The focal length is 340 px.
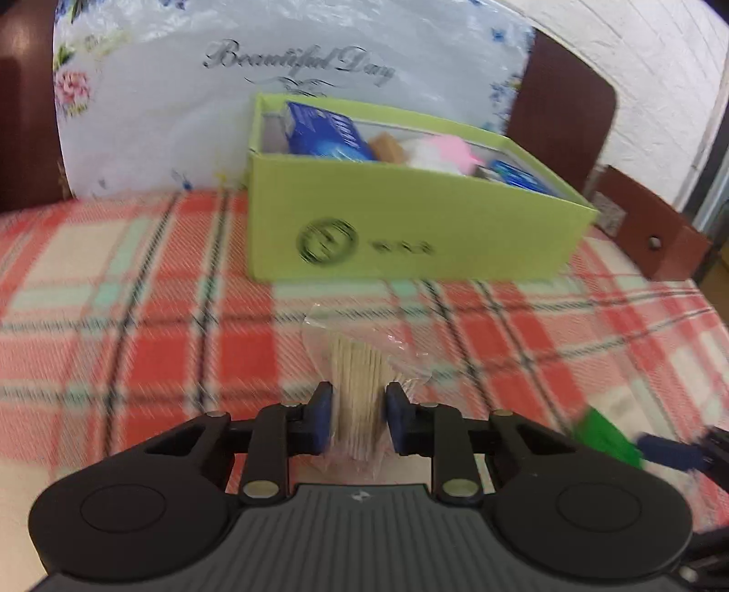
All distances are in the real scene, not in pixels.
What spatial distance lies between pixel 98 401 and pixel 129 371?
25 millimetres

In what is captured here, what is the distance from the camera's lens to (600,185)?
44.2 centimetres

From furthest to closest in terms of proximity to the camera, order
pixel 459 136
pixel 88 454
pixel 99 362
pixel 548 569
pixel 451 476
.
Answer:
pixel 459 136 → pixel 99 362 → pixel 88 454 → pixel 451 476 → pixel 548 569

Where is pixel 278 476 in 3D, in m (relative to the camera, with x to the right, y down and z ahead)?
(-0.017, 0.035, 0.064)

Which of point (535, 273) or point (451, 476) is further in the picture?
point (535, 273)

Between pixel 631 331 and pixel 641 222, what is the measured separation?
0.773 ft

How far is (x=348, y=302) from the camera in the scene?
215 mm

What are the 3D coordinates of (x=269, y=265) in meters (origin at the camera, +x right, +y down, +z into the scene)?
(-0.056, -0.027, 0.201)

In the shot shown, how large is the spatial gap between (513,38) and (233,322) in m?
0.386

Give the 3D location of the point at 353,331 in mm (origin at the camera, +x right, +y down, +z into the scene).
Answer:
(-4, 13, 198)

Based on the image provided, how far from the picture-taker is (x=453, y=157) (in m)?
0.274

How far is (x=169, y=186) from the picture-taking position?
11.17 inches

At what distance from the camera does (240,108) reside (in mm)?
253

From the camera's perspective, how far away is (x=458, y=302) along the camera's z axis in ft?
0.784

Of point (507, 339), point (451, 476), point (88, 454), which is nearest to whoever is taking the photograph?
point (451, 476)

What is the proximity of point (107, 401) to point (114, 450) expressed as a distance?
0.027 m

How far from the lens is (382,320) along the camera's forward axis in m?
0.210

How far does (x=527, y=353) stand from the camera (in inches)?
8.65

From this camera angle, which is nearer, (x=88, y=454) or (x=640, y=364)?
(x=88, y=454)

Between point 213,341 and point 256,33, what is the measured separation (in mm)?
253

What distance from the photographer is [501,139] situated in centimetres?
33.0

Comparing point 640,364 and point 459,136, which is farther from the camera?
point 459,136

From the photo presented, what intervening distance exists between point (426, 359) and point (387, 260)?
7.1 cm
